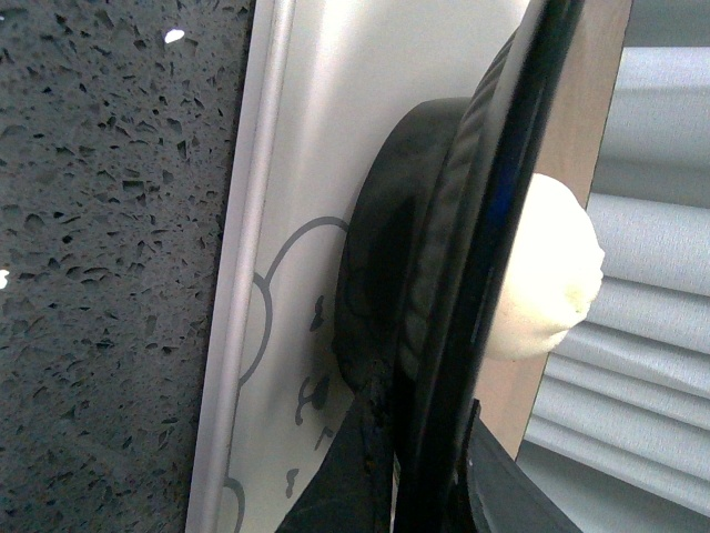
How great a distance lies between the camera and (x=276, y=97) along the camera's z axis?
3.18 inches

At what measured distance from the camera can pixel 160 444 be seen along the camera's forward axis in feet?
0.308

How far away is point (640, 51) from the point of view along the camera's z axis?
0.297 m

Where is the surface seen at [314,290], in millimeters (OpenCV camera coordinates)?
(-11, 5, 123)

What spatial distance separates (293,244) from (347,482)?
0.063 m

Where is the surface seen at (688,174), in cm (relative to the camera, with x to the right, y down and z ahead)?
(23.9, -7.0, 31.4)

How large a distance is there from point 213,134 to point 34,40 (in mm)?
32

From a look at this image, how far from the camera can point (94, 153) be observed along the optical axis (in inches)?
2.76

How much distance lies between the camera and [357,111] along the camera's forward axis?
4.74 inches

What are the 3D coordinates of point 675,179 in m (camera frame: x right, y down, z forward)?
(0.233, -0.068, 0.319)

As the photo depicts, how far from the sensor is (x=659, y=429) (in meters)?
0.306

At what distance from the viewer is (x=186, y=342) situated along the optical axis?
0.307 ft

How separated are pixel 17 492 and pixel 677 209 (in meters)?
0.372

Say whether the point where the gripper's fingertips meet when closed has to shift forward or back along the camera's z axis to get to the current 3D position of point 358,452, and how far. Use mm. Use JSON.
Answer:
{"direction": "back", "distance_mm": 32}

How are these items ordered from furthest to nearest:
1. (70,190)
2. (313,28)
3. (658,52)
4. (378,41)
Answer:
(658,52)
(378,41)
(313,28)
(70,190)

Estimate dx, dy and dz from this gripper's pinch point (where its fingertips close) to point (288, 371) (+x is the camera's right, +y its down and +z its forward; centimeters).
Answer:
(-2.6, 0.5, 2.1)

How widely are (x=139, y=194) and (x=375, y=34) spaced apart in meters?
0.079

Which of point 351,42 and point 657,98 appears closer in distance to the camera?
point 351,42

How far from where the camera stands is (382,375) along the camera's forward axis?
0.291ft

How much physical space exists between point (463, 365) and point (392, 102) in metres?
0.096

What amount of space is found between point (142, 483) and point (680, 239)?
33.6 cm

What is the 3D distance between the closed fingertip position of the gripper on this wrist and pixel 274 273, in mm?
36

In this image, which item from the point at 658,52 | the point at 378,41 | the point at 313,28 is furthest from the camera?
the point at 658,52

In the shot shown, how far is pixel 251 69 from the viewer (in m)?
0.081

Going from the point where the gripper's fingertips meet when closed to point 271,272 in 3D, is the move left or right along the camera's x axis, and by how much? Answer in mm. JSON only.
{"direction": "left", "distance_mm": 28}

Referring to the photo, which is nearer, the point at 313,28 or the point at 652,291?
the point at 313,28
